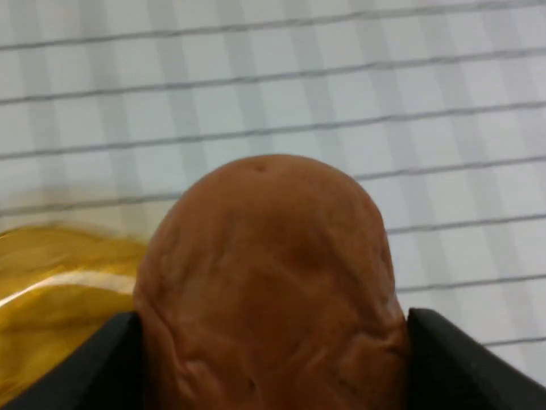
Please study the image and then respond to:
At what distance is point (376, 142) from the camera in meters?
0.351

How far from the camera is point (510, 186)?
1.137ft

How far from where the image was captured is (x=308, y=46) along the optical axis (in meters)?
0.363

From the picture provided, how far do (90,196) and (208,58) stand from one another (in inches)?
4.89

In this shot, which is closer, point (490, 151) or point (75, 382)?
point (75, 382)

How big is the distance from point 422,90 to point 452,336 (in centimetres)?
28.8

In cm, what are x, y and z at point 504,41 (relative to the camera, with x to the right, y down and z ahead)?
(16.0, -11.4, 36.8)

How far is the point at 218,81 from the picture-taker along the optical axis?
35.6 cm

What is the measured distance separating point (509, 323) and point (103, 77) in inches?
12.26

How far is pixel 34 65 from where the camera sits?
0.354 m

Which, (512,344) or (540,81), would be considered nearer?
(512,344)

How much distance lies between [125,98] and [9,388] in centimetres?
19.8

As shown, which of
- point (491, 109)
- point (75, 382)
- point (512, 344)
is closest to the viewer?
point (75, 382)

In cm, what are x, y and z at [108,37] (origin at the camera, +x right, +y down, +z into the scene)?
(-11.4, -11.7, 36.0)

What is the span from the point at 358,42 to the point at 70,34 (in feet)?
0.657

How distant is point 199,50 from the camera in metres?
0.360

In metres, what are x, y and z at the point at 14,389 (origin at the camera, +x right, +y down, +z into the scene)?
(-0.157, 0.112, 0.309)

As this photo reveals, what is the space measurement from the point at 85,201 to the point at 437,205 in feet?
0.762

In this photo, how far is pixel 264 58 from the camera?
1.182ft

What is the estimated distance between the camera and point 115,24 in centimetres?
36.1

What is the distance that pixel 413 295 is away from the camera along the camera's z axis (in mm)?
332

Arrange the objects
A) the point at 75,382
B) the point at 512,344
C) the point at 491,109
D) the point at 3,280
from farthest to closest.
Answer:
the point at 491,109
the point at 512,344
the point at 3,280
the point at 75,382
